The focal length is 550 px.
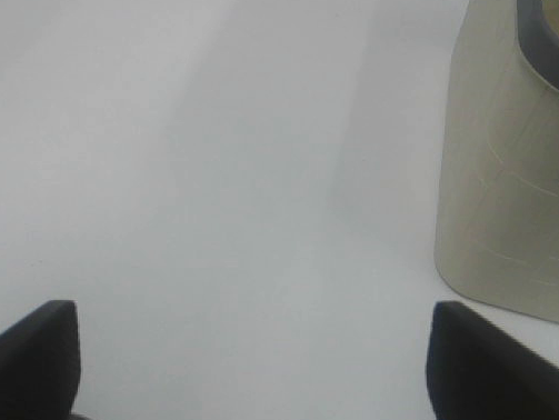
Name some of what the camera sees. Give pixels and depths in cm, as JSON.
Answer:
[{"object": "beige bin", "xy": [512, 170], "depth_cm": 31.3}]

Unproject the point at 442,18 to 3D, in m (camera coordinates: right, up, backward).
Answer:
(0.185, 0.218, -0.638)

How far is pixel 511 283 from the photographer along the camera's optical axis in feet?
1.242

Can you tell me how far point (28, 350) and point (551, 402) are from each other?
81 mm

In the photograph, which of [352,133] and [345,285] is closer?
[345,285]

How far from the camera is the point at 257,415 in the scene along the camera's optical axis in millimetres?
345

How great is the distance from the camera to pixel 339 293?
40.2cm

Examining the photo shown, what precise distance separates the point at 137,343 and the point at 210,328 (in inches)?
1.92

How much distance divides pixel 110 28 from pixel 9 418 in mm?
550

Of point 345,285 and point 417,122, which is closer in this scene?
point 345,285

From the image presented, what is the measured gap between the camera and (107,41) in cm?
55.7

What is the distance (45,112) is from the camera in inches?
19.19

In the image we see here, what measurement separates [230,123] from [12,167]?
186 millimetres

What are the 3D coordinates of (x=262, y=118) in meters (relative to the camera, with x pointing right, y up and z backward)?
(-0.015, 0.084, -0.508)

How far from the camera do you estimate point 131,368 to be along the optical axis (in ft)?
1.162

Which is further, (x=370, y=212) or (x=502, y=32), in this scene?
(x=370, y=212)

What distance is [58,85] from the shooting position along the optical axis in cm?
51.1

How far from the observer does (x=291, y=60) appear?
56.6cm
